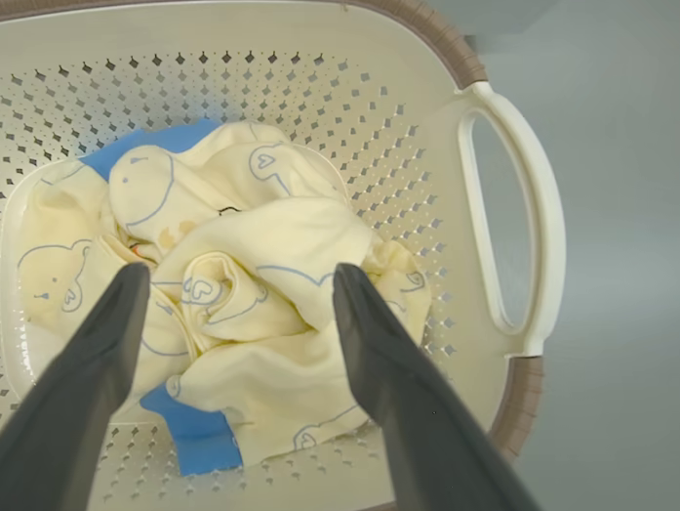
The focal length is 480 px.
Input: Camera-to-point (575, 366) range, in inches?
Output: 15.3
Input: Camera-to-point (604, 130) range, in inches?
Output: 16.6
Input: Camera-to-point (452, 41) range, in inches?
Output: 8.4
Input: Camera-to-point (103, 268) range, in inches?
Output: 9.4
